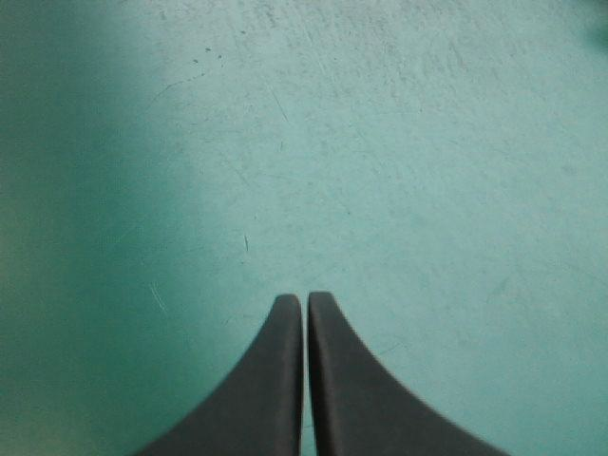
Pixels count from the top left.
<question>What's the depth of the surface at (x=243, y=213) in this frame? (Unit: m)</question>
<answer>0.271 metres.</answer>
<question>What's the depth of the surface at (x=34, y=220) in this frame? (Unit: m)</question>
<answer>0.261 metres.</answer>
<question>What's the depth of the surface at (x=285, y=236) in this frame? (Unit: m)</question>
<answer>0.267 metres.</answer>
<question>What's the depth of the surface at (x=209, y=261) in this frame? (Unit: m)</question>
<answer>0.258 metres.</answer>
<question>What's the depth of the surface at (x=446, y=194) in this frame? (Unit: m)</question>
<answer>0.285 metres.</answer>
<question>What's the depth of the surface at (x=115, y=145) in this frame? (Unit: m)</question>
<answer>0.284 metres.</answer>
